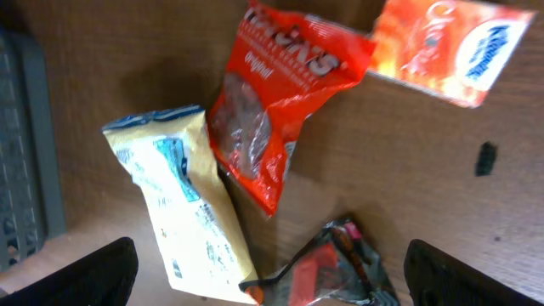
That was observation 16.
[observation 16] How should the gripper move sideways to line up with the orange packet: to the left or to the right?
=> Right.
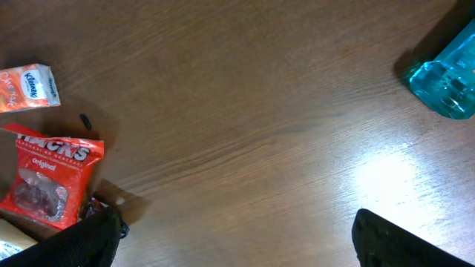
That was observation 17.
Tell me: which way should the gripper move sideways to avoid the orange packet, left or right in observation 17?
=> Right.
